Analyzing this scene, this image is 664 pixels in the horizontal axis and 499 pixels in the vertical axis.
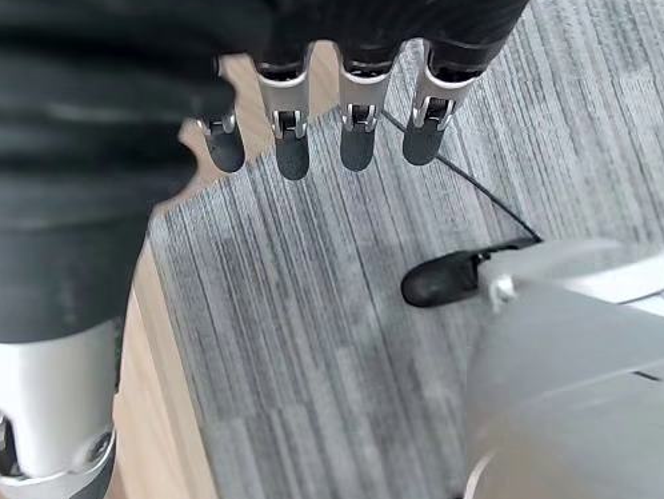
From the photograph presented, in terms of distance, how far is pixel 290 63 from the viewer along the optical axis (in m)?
0.129

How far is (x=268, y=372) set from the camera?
2.158 feet

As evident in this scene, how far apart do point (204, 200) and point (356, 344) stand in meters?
0.336

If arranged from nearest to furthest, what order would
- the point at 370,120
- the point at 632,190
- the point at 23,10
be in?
the point at 23,10 → the point at 370,120 → the point at 632,190

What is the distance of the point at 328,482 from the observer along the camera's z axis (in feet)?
2.098

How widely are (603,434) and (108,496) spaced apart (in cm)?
73.8

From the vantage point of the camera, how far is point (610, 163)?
584 mm

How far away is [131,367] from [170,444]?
135mm

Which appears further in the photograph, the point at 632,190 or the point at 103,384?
the point at 632,190

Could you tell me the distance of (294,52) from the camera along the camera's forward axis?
11.8cm

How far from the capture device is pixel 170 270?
2.263 feet

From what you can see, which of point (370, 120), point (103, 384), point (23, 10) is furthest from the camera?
point (370, 120)

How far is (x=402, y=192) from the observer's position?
62.5cm

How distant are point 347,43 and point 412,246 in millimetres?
540

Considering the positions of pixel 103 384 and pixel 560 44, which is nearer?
pixel 103 384

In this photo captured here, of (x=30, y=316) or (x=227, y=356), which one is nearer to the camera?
(x=30, y=316)

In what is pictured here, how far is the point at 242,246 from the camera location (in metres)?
0.667

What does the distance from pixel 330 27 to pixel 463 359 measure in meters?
0.593

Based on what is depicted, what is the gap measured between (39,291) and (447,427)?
64.6 centimetres

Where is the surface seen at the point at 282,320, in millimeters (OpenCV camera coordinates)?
(-79, 112, 654)

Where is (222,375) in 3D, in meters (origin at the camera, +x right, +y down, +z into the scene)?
(-0.181, 0.208, 0.671)

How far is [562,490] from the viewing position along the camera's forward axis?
14.1cm

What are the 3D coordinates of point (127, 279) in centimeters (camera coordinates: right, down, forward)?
(-3.1, 0.5, 6.1)
